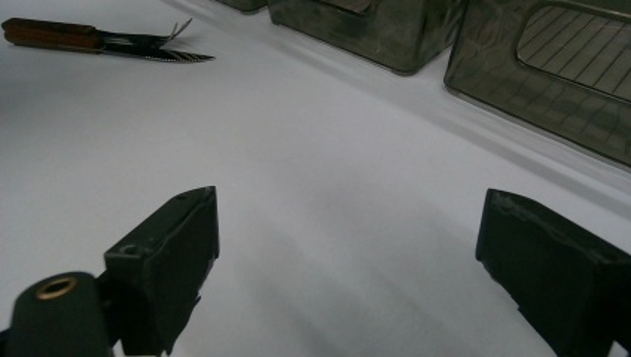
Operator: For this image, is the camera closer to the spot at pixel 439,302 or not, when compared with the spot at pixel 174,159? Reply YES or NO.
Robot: YES
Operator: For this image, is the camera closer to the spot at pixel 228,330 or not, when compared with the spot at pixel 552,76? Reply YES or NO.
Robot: YES
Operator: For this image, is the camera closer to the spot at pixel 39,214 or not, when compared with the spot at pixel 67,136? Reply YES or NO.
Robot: YES
